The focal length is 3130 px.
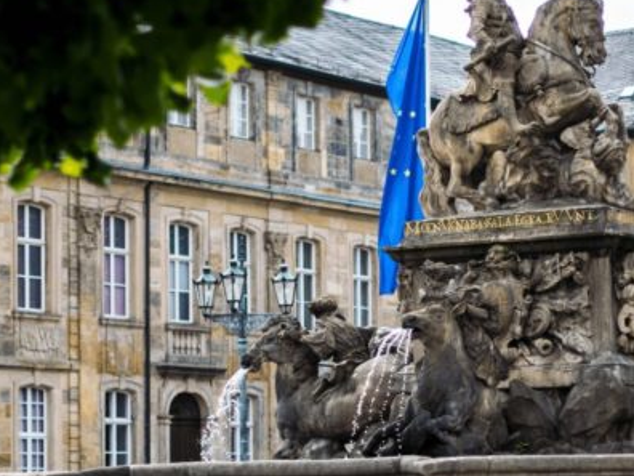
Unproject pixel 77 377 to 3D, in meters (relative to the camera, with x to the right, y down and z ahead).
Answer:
(-4.39, 2.56, 57.61)

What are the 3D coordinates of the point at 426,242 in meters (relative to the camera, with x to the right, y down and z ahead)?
(0.81, 0.04, 22.99)

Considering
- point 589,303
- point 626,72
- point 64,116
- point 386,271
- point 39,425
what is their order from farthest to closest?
point 626,72 > point 39,425 > point 386,271 > point 589,303 > point 64,116

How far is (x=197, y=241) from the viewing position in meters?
60.6

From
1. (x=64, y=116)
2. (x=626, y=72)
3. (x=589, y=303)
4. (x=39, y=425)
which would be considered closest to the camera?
(x=64, y=116)

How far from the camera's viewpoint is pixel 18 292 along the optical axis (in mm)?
56713

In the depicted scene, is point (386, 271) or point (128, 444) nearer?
point (386, 271)

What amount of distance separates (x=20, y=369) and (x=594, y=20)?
34.3m

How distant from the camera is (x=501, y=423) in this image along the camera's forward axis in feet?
70.9

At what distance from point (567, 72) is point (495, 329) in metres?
2.21

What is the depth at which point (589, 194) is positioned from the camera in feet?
74.5

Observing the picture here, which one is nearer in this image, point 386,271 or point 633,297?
point 633,297

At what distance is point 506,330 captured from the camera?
72.4 feet

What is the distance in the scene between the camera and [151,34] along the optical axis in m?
9.45

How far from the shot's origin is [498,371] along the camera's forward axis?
2181 centimetres

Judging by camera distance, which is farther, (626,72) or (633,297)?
(626,72)

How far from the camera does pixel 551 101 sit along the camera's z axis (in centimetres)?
2289

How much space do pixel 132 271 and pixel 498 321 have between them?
3745 centimetres

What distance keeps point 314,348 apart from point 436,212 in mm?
1499

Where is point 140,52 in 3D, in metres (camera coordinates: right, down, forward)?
(-0.54, -0.56, 9.51)

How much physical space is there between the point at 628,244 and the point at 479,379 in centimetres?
168

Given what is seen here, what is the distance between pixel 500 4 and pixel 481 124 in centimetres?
92

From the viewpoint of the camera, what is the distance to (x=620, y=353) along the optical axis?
2234 cm
